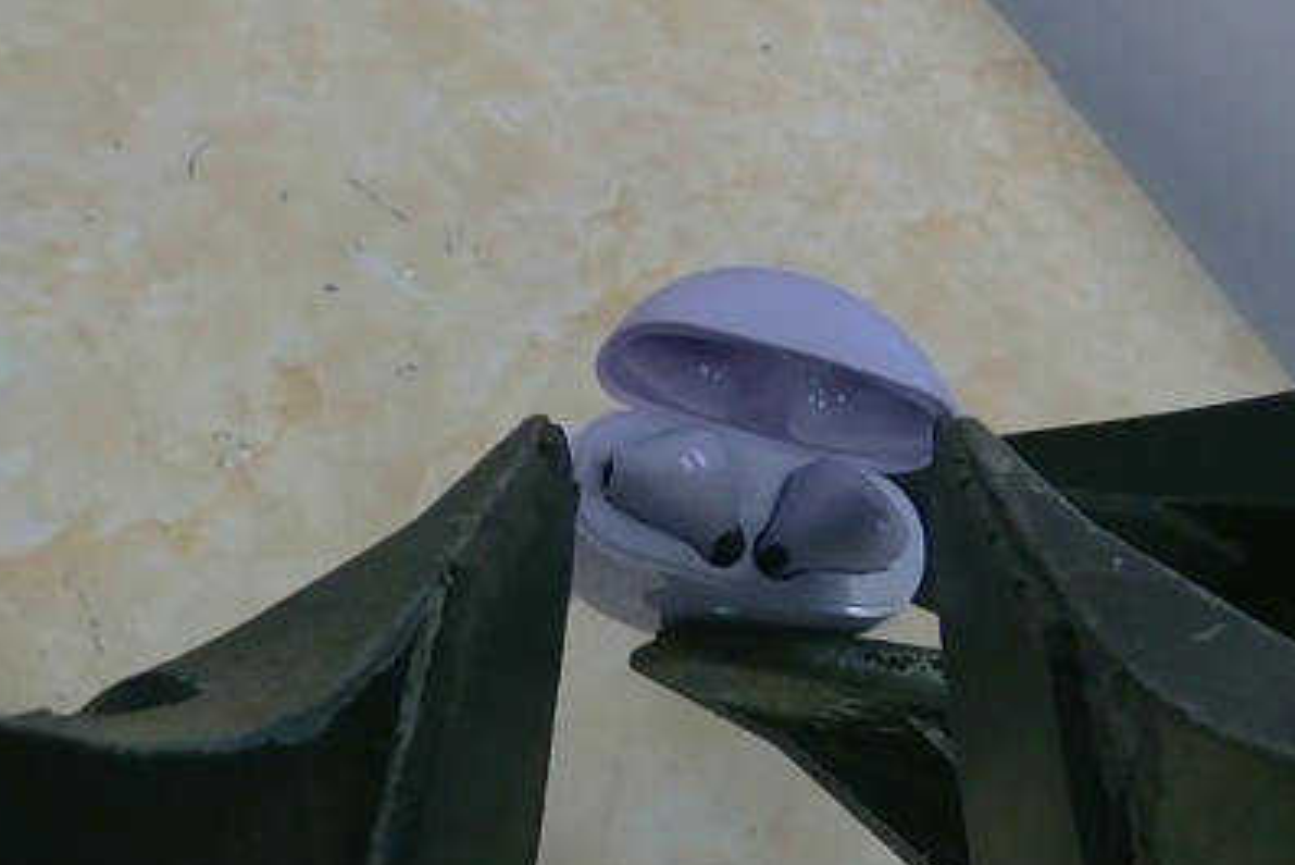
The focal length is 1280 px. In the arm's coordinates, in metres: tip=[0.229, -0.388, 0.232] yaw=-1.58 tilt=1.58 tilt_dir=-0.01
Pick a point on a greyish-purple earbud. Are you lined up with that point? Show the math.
Greyish-purple earbud: pixel (836, 527)
Going straight down, the gripper lands at: (721, 486)
Gap right in the image ~ 0.015 m
Gap up in the image ~ -0.002 m
Image right, in the arm's axes = (cos(yaw), sin(yaw)) = (cos(-1.58), sin(-1.58)) = (-0.009, -1.000)
Image up, in the arm's axes = (-sin(yaw), cos(yaw)) = (1.000, -0.009)
Move = gap right * image right + gap up * image up = 0.015 * (-0.009, -1.000) + (-0.002) * (1.000, -0.009) = (-0.002, -0.015) m
Goal = tip + move = (0.229, -0.388) + (-0.002, -0.015) = (0.227, -0.403) m
Distance to move = sqrt((-0.002)**2 + (-0.015)**2) = 0.015 m
Lined up (within 0.02 m)? 0.015 < 0.02, so yes
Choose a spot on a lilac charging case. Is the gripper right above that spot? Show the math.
Lilac charging case: pixel (771, 357)
Going straight down, the gripper lands at: (721, 486)
Gap right in the image ~ 0.001 m
Gap up in the image ~ 0.013 m
Image right, in the arm's axes = (cos(yaw), sin(yaw)) = (cos(-1.58), sin(-1.58)) = (-0.009, -1.000)
Image up, in the arm's axes = (-sin(yaw), cos(yaw)) = (1.000, -0.009)
Move = gap right * image right + gap up * image up = 0.001 * (-0.009, -1.000) + 0.013 * (1.000, -0.009) = (0.013, -0.001) m
Goal = tip + move = (0.229, -0.388) + (0.013, -0.001) = (0.242, -0.389) m
Distance to move = sqrt(0.013**2 + (-0.001)**2) = 0.013 m
Lined up (within 0.02 m)? 0.013 < 0.02, so yes
